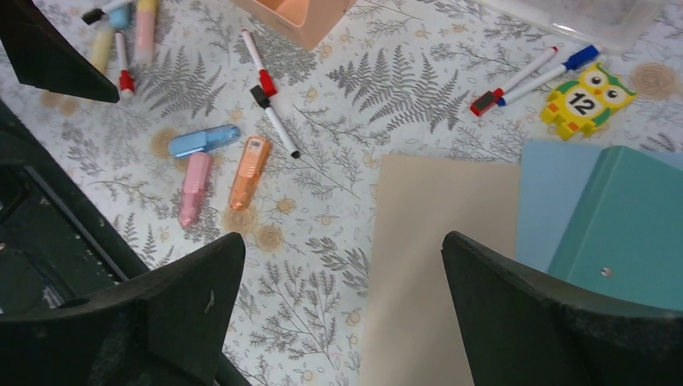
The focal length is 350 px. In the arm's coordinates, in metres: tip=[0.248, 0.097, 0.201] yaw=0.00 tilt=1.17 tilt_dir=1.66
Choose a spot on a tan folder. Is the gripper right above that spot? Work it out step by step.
Tan folder: at (419, 253)
Going straight down, the gripper lands at: (385, 270)
Offset right in the image ≈ 0.031 m
Offset up in the image ≈ 0.015 m
Image right, in the arm's axes = (cos(yaw), sin(yaw)) = (cos(0.00), sin(0.00)) = (1.000, 0.000)
Image up, in the arm's axes = (-sin(yaw), cos(yaw)) = (0.000, 1.000)
Move = offset right × image right + offset up × image up = 0.031 × (1.000, 0.000) + 0.015 × (0.000, 1.000) = (0.031, 0.015) m
New position = tip + move = (0.248, 0.097) + (0.031, 0.015) = (0.279, 0.112) m
Length of the move = √(0.031² + 0.015²) = 0.034 m
Lined up (within 0.02 m)? 0.034 ≥ 0.02, so no
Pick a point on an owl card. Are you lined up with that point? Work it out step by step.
Owl card: at (585, 98)
Going straight down, the gripper lands at: (385, 270)
Offset right in the image ≈ 0.193 m
Offset up in the image ≈ 0.153 m
Image right, in the arm's axes = (cos(yaw), sin(yaw)) = (cos(0.00), sin(0.00)) = (1.000, 0.000)
Image up, in the arm's axes = (-sin(yaw), cos(yaw)) = (0.000, 1.000)
Move = offset right × image right + offset up × image up = 0.193 × (1.000, 0.000) + 0.153 × (0.000, 1.000) = (0.193, 0.153) m
New position = tip + move = (0.248, 0.097) + (0.193, 0.153) = (0.441, 0.250) m
Length of the move = √(0.193² + 0.153²) = 0.246 m
Lined up (within 0.02 m)? 0.246 ≥ 0.02, so no
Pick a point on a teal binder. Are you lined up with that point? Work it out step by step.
Teal binder: at (629, 234)
Going straight down, the gripper lands at: (385, 270)
Offset right in the image ≈ 0.201 m
Offset up in the image ≈ 0.024 m
Image right, in the arm's axes = (cos(yaw), sin(yaw)) = (cos(0.00), sin(0.00)) = (1.000, 0.000)
Image up, in the arm's axes = (-sin(yaw), cos(yaw)) = (0.000, 1.000)
Move = offset right × image right + offset up × image up = 0.201 × (1.000, 0.000) + 0.024 × (0.000, 1.000) = (0.201, 0.024) m
New position = tip + move = (0.248, 0.097) + (0.201, 0.024) = (0.449, 0.121) m
Length of the move = √(0.201² + 0.024²) = 0.202 m
Lined up (within 0.02 m)? 0.202 ≥ 0.02, so no
